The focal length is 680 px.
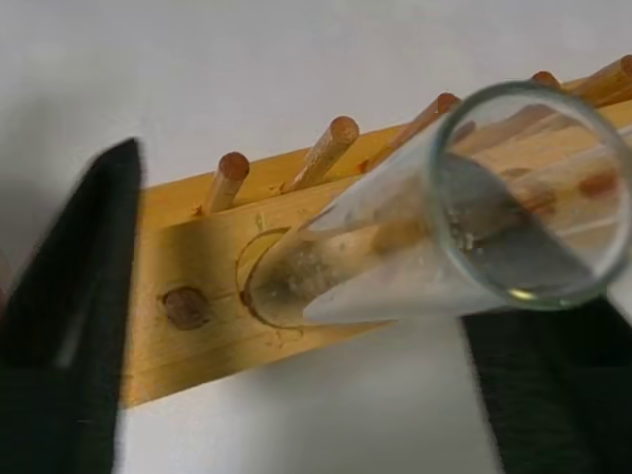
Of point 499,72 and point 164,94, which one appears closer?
point 164,94

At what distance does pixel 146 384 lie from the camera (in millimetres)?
140

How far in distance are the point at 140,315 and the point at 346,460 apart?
0.387 ft

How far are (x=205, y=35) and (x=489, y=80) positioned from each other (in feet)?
0.375

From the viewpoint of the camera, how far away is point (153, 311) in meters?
0.142

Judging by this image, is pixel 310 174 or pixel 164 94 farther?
pixel 164 94

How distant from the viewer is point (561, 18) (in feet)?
0.957

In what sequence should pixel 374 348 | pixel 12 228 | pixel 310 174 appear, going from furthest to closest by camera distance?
pixel 374 348 > pixel 12 228 > pixel 310 174

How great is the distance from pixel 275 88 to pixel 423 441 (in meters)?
0.135

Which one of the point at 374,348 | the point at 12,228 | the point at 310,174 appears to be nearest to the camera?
the point at 310,174

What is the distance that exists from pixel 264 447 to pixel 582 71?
0.195 metres

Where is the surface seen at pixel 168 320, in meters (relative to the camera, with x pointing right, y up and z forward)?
(-0.031, -0.018, 0.143)

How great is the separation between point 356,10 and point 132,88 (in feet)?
0.312

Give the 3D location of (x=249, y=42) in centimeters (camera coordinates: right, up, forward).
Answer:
(-2.6, 7.5, 25.7)

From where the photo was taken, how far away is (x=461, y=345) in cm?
25.1

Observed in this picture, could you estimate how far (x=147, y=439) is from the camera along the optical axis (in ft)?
0.722

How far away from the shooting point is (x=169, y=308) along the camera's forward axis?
0.143 meters

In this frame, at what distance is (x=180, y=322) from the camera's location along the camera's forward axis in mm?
143

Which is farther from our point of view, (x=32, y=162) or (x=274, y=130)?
(x=274, y=130)

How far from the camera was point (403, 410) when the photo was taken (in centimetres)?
24.2

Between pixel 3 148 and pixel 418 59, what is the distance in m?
0.161

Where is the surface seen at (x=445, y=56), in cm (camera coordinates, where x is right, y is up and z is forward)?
(5.1, 7.2, 27.5)

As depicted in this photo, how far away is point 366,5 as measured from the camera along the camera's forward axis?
27.2 cm
